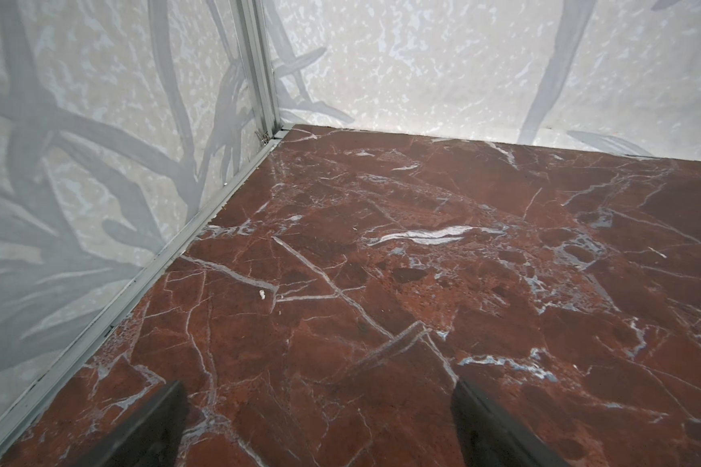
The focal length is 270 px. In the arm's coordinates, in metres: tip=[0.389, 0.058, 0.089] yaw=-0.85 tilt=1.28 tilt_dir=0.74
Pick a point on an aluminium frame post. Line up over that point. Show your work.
Aluminium frame post: at (259, 67)
Spot straight below the gripper: (328, 454)
Gap right in the picture ~ -0.084 m
Gap up in the picture ~ 0.438 m
Picture right, in the arm's axes = (cos(yaw), sin(yaw)) = (cos(-0.85), sin(-0.85)) = (0.660, -0.751)
Picture up, in the arm's axes = (-sin(yaw), cos(yaw)) = (0.751, 0.660)
Move = gap right * picture right + gap up * picture up = -0.084 * (0.660, -0.751) + 0.438 * (0.751, 0.660) = (0.273, 0.352) m
Target = tip + move = (0.389, 0.058) + (0.273, 0.352) = (0.662, 0.410) m
Length of the move = sqrt(0.273**2 + 0.352**2) = 0.445 m
Lined up before the move (within 0.02 m)? 0.445 >= 0.02, so no
